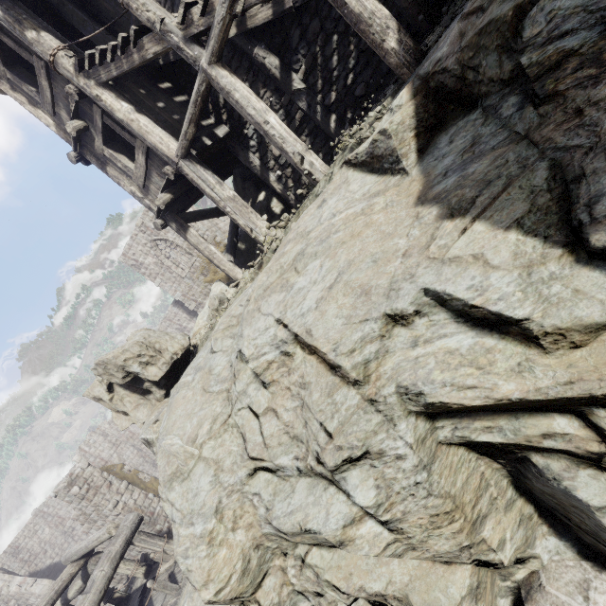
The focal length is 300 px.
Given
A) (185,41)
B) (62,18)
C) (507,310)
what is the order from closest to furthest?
(507,310) → (185,41) → (62,18)

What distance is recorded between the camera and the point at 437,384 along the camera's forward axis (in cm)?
269

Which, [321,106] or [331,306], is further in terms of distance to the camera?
[321,106]

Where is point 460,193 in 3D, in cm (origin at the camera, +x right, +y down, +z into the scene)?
(159, -110, 305)

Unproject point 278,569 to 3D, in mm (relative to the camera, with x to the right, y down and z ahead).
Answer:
(-354, 3907, 4441)

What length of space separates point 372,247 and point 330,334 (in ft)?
3.69

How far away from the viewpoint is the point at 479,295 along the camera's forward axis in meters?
2.45

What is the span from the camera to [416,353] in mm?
2898

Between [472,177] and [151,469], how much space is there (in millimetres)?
31613

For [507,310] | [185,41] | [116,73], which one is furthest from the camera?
[116,73]

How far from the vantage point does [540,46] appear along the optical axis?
248 cm

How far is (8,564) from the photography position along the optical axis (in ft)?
78.9

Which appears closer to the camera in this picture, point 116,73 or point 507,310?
point 507,310

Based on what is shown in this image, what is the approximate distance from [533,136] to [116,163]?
9497 mm

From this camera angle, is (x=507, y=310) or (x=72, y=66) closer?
(x=507, y=310)

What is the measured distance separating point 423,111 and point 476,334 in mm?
2903

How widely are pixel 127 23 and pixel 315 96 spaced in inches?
213

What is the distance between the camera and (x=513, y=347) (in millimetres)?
2404

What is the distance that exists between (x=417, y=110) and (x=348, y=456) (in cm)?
413

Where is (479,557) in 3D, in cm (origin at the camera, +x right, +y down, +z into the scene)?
(183, 264, 314)

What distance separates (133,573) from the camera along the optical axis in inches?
431

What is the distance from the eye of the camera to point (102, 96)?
698cm

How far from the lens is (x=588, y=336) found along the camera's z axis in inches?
81.5
